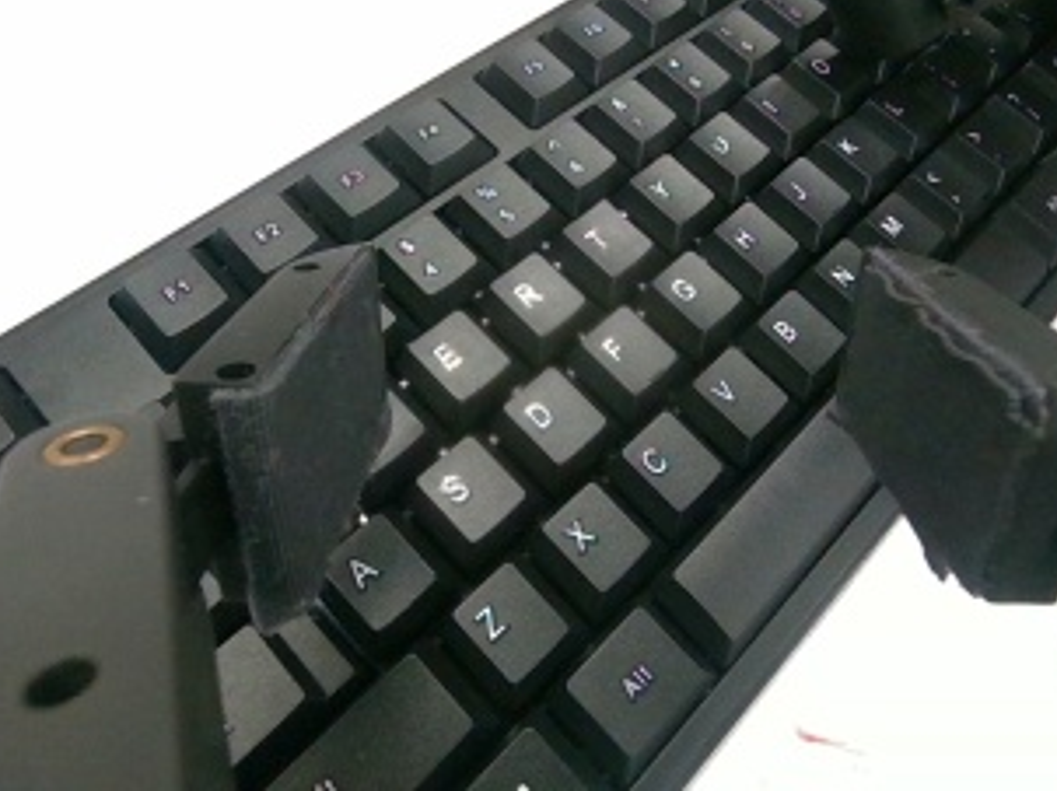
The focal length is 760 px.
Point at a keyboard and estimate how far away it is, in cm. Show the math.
Position in the image: (621, 194)
Opposite edges: (454, 70), (793, 642)
Span in pixels = √((793 − 454)² + (642 − 70)²) = 665 px
Real span ≈ 13.0 cm
Depth = focal length × real span ÷ span in pixels = 760 × 13.0 ÷ 665 = 14.9 cm
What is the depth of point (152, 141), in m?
0.166
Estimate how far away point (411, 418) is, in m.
0.125
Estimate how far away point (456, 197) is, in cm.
14.6
